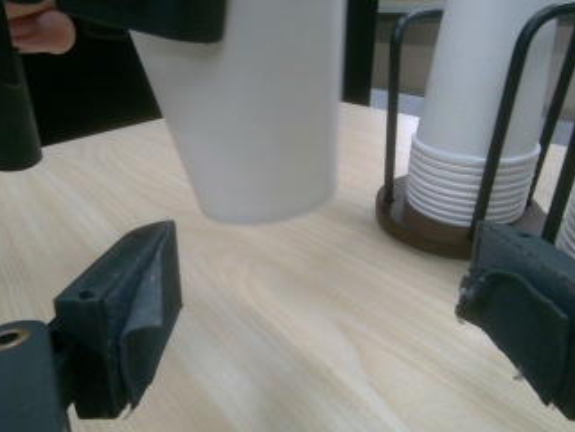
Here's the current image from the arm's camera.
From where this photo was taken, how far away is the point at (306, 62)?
Around 113 millimetres
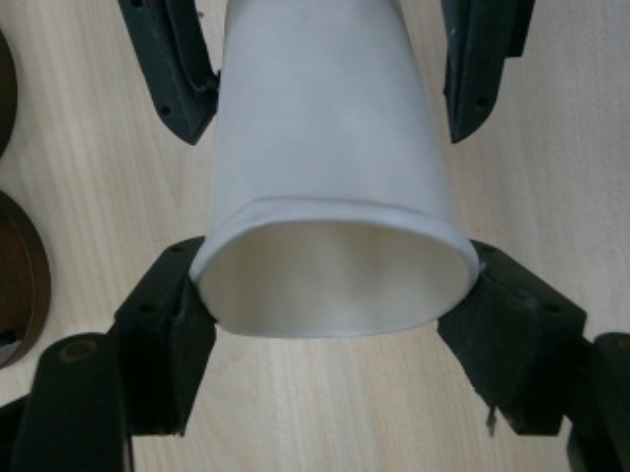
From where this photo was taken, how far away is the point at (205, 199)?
Around 196 millimetres
